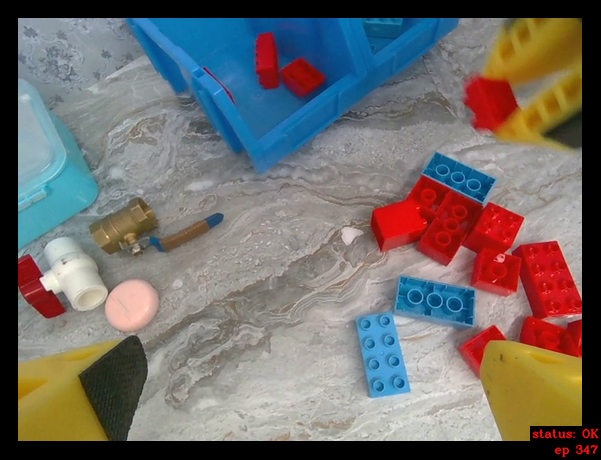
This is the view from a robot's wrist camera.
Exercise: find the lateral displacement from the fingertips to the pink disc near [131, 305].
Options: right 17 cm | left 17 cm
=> left 17 cm
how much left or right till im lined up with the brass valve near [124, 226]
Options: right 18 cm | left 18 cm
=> left 18 cm
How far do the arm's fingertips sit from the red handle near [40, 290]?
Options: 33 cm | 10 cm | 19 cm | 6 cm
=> 33 cm
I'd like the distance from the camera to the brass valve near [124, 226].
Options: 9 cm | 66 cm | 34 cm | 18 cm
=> 34 cm
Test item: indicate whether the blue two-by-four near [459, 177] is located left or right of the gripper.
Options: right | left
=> right
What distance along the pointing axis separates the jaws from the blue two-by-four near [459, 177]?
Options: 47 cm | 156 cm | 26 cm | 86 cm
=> 26 cm
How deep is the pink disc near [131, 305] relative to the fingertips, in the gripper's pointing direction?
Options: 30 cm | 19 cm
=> 19 cm
